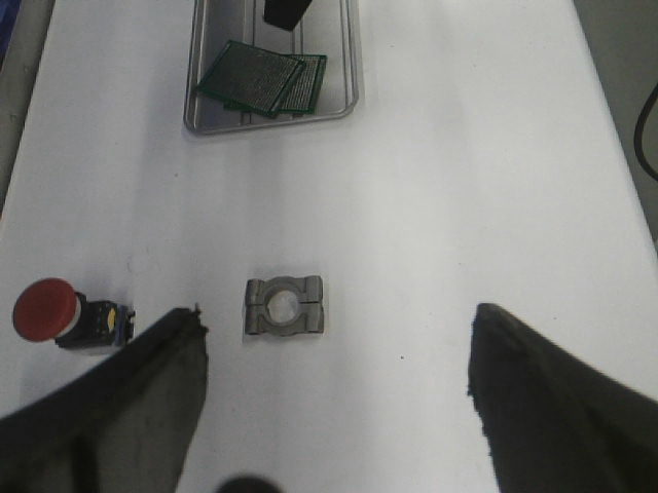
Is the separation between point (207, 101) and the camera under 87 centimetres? yes
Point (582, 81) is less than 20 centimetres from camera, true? no
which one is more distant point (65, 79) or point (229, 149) point (65, 79)
